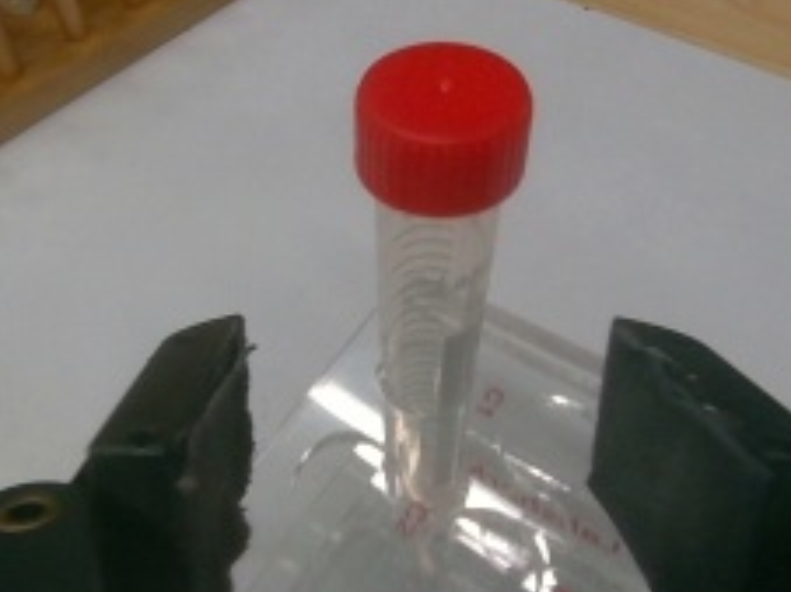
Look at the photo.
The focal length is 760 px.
**For my lab report, what is the width of the red cap at <446, 103>? Round it.**
2 centimetres.

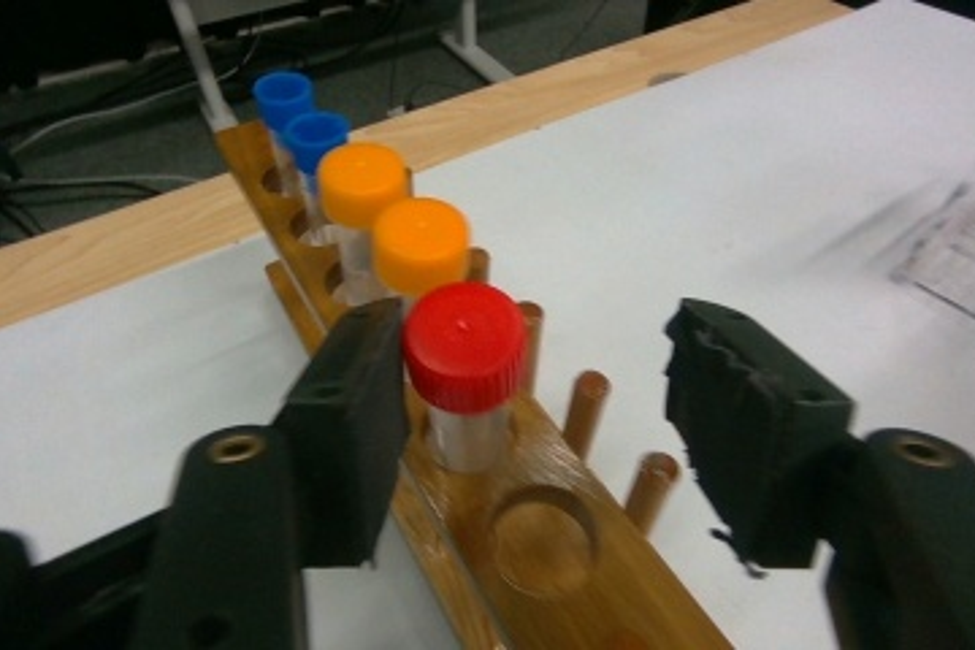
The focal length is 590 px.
**For my lab report, what is the width of the orange cap at <364, 174>? Round it.**
2 centimetres.

